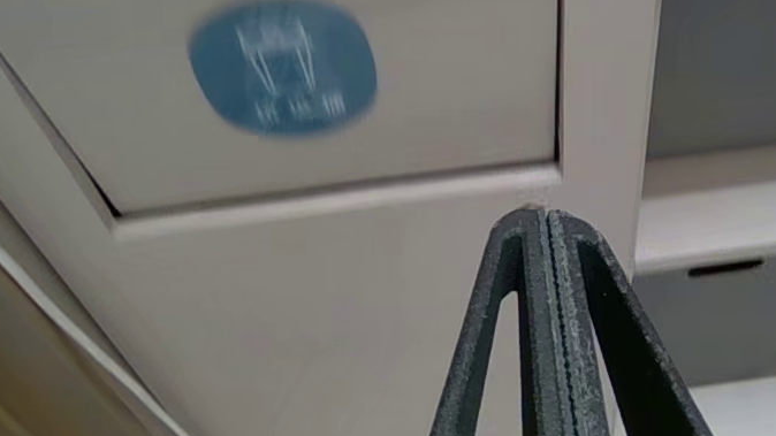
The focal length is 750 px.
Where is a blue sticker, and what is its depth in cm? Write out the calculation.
Pixel: (281, 58)
Endpoints: (195, 77), (372, 55)
Size in pixels = √((372 − 195)² + (77 − 55)²) = 178 px
Real size ≈ 9.5 cm
Depth = focal length × real size ÷ size in pixels = 750 × 9.5 ÷ 178 = 40.0 cm
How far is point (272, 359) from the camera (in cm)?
58.0
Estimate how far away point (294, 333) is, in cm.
56.0
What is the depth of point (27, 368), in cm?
47.9
